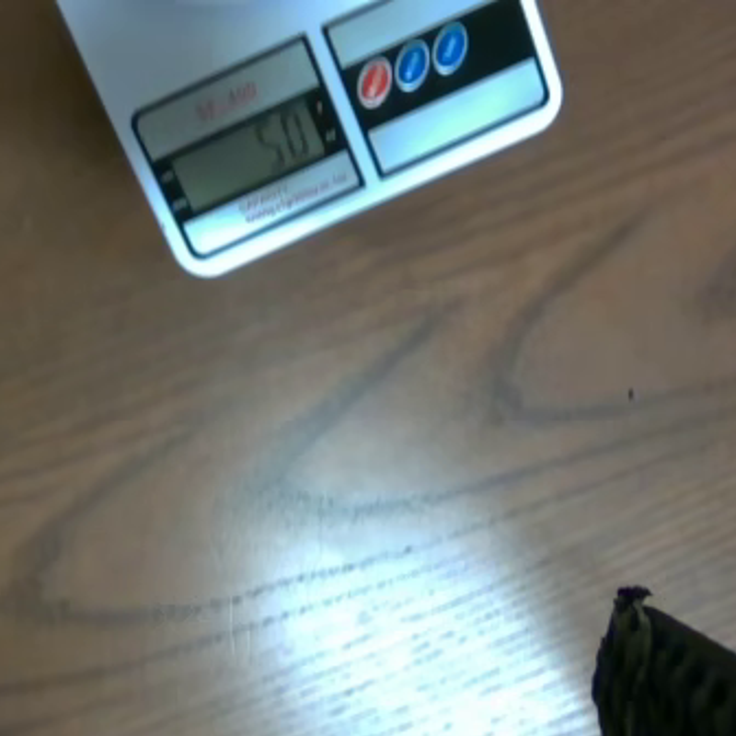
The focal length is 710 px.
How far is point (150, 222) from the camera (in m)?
0.273
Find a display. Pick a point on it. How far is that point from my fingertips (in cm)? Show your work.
Where the fingertips would meet: pixel (278, 646), depth ≈ 9.5 cm
Display: pixel (272, 143), depth ≈ 25.1 cm
Ahead = object depth − fingertip depth = 25.1 − 9.5 = 15.6 cm
Right of the fingertips ≈ -0.4 cm
Down from the fingertips ≈ -12.3 cm
Straight-line distance = √(ahead² + right² + down²) = √(15.6² + (-0.4)² + (-12.3)²) = 19.9 cm
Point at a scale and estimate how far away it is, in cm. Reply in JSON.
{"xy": [296, 108], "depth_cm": 24.9}
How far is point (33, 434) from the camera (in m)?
0.282
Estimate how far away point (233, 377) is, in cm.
28.0
